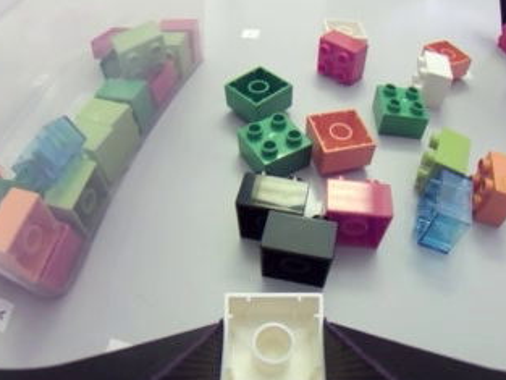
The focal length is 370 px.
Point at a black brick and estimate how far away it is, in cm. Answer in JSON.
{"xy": [299, 246], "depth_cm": 15.3}
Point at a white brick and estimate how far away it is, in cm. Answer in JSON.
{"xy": [274, 342], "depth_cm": 11.4}
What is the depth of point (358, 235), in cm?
17.8
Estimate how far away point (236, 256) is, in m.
0.186
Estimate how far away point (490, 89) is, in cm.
26.5
